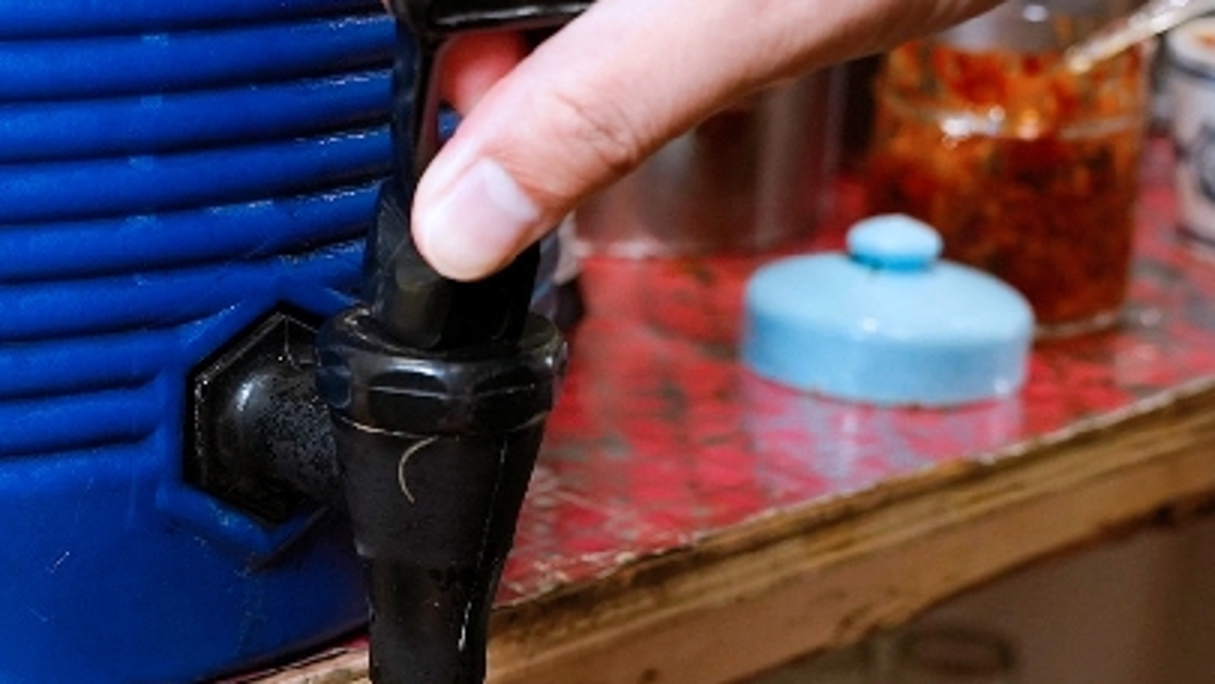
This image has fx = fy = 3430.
- physical length of the light blue plastic lid at (889, 322): 0.083 m
- the light blue plastic lid at (889, 322) camera range: 0.970 m
